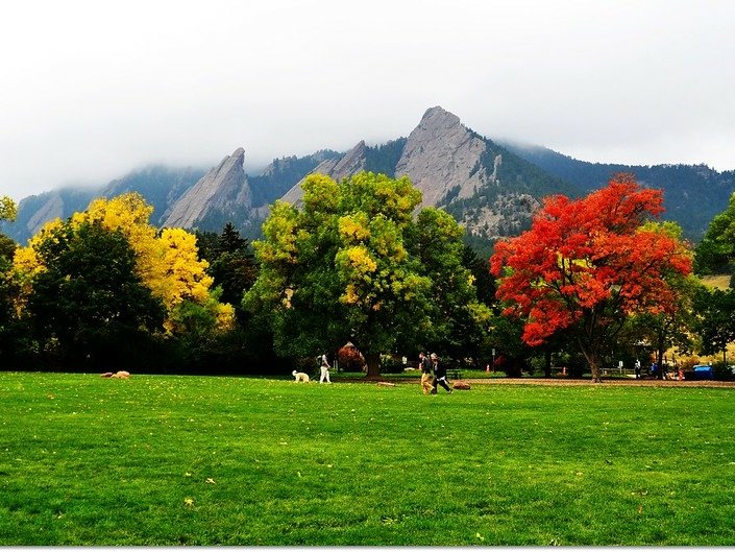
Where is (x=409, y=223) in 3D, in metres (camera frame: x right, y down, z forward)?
(2.89, -3.62, 48.03)

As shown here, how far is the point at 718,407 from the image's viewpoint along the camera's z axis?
24.2 meters

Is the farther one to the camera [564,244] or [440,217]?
[440,217]

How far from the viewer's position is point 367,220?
44.4 metres

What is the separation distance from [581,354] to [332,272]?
31.6 m

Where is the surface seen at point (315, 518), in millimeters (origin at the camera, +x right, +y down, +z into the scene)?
(-684, 3172, 9077)

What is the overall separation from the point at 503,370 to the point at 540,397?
49.4 metres

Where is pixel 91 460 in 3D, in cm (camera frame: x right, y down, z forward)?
(-486, 325, 1218)

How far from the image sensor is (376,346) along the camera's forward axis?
42969 millimetres

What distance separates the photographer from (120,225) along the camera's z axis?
55266mm

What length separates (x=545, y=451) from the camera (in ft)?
46.8

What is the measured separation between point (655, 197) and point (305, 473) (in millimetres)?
35638

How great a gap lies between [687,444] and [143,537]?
39.9 feet

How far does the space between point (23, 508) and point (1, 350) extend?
4554 centimetres

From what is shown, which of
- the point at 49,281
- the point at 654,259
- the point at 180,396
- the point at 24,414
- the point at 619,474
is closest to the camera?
the point at 619,474

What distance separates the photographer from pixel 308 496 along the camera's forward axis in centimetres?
1015

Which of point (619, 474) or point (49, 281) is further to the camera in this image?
point (49, 281)

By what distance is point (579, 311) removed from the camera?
4232 centimetres

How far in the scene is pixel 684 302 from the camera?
51674mm

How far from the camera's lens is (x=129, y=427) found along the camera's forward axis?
16.1 m

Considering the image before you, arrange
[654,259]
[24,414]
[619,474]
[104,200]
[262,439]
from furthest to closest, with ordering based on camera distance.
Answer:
[104,200] > [654,259] > [24,414] > [262,439] > [619,474]

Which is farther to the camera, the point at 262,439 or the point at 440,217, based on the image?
the point at 440,217

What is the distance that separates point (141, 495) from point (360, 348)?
115 feet
